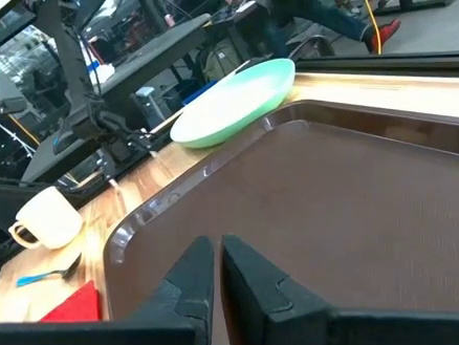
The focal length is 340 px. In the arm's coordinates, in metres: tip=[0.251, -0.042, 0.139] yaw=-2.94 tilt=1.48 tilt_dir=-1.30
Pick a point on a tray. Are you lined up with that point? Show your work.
Tray: at (359, 190)
Where the gripper would land if lowered straight down: below the picture
Offset right in the picture ≈ 0.086 m
Offset up in the picture ≈ 0.196 m
Picture right, in the arm's axes = (cos(yaw), sin(yaw)) = (cos(-2.94), sin(-2.94)) = (-0.980, -0.200)
Picture up, in the arm's axes = (-sin(yaw), cos(yaw)) = (0.200, -0.980)
Move = offset right × picture right + offset up × picture up = 0.086 × (-0.980, -0.200) + 0.196 × (0.200, -0.980) = (-0.045, -0.209) m
New position = tip + move = (0.251, -0.042) + (-0.045, -0.209) = (0.206, -0.251) m
Length of the move = √((-0.045)² + (-0.209)²) = 0.214 m
Lined up (within 0.02 m)? 0.214 ≥ 0.02, so no
